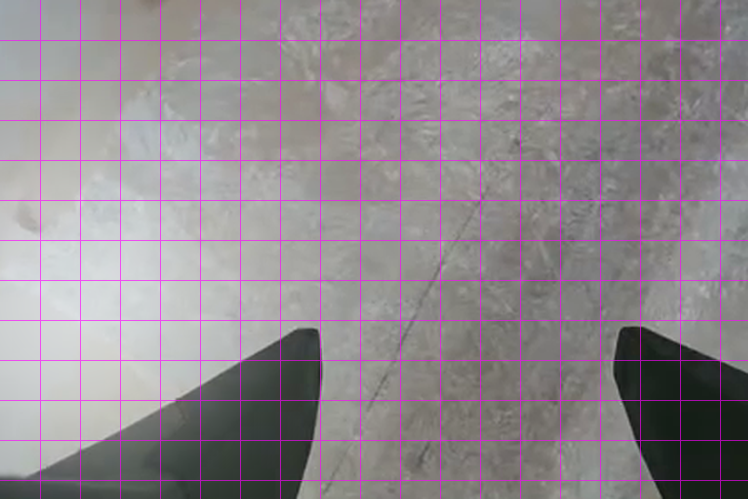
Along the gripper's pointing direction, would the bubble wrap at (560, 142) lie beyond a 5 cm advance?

Yes.

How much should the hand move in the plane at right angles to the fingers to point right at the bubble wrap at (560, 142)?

The horizontal and vertical correction to target the bubble wrap at (560, 142) is 3.6 cm to the right and 2.4 cm up.

